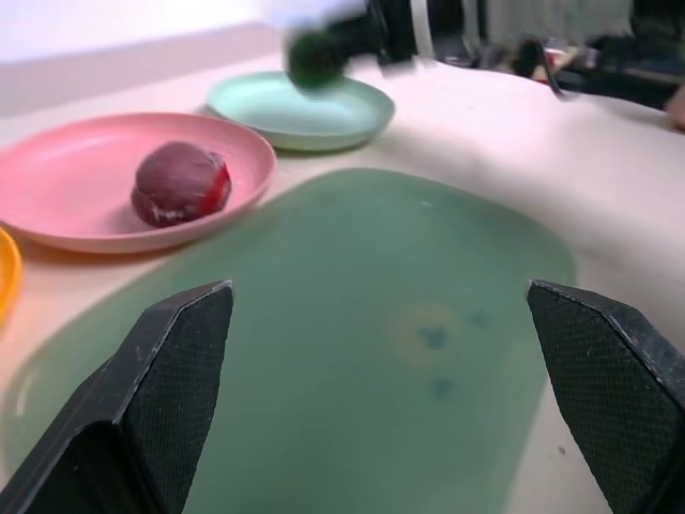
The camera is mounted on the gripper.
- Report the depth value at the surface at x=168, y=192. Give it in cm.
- About 27.3 cm
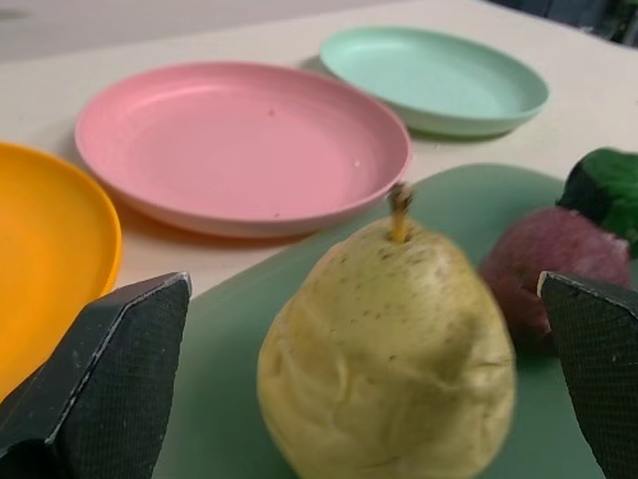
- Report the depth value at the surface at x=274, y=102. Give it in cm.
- About 37.1 cm
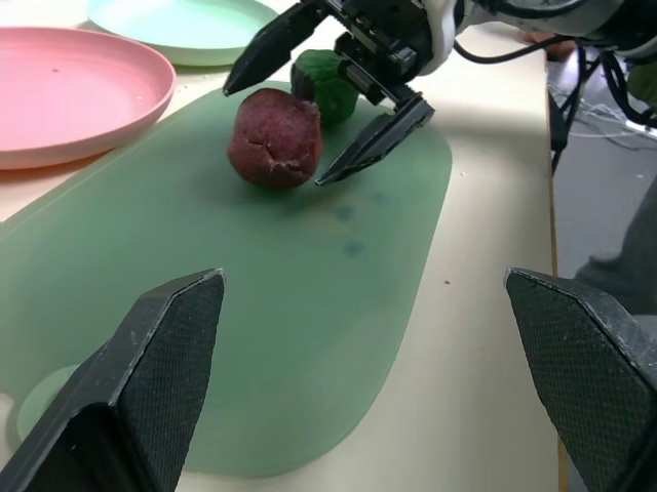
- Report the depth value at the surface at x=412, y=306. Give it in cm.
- About 20.2 cm
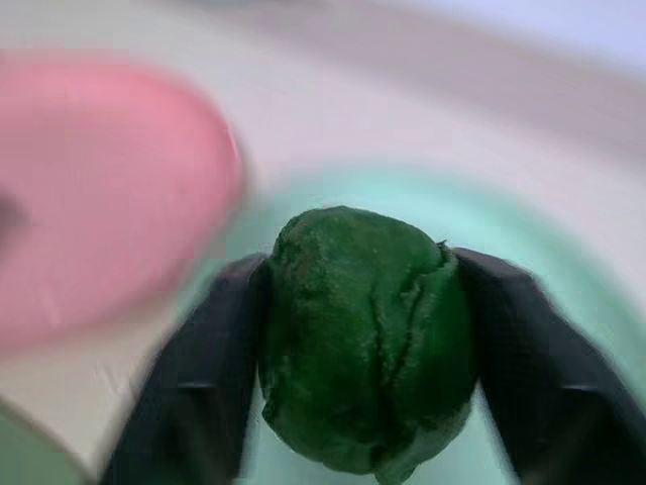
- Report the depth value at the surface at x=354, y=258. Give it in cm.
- About 7.9 cm
